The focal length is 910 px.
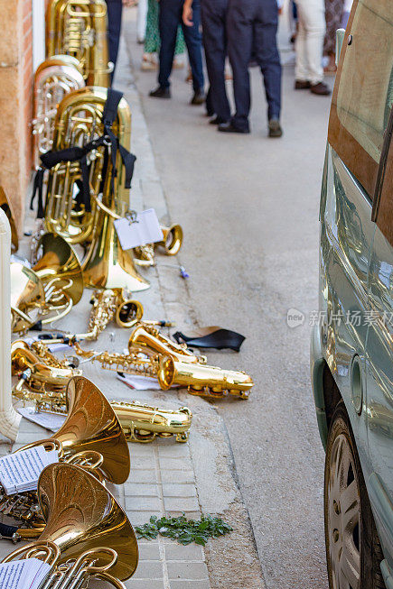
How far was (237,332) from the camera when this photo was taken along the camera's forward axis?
4963mm

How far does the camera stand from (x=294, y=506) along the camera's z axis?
3.40 metres

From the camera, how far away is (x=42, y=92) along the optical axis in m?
6.33

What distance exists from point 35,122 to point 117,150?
1.27m

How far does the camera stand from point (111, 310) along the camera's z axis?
15.2ft

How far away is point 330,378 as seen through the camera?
279 cm

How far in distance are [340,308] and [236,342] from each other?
221cm

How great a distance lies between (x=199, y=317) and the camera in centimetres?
510

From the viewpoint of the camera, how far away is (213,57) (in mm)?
9466

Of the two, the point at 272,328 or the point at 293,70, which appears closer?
the point at 272,328

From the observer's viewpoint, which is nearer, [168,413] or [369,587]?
[369,587]

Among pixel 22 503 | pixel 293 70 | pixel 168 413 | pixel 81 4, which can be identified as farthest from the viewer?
pixel 293 70

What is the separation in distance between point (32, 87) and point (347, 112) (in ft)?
14.1

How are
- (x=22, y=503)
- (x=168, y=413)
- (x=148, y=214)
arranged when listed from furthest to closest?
1. (x=148, y=214)
2. (x=168, y=413)
3. (x=22, y=503)

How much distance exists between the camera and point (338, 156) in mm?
2720

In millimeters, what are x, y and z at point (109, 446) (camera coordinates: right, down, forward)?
(-291, 509, 3036)

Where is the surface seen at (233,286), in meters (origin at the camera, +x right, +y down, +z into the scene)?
(0.23, -0.05, 5.63)

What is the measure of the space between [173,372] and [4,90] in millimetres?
2420

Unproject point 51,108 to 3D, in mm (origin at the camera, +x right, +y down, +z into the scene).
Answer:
(-1008, -1298, 6370)

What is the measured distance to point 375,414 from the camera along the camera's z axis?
204cm

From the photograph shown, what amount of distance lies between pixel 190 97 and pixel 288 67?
2.60 m

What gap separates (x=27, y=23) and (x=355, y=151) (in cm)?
414
